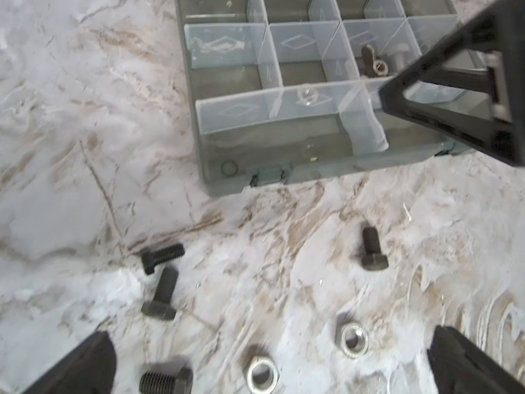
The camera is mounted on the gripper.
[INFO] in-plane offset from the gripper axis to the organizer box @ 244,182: 2.3 centimeters left, 3.6 centimeters down
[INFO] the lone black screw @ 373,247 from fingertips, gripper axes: 8.7 centimeters right, 10.2 centimeters down, 16.0 centimeters forward
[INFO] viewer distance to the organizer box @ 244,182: 24.6 centimeters
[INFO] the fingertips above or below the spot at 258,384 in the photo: above
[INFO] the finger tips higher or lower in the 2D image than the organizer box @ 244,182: lower
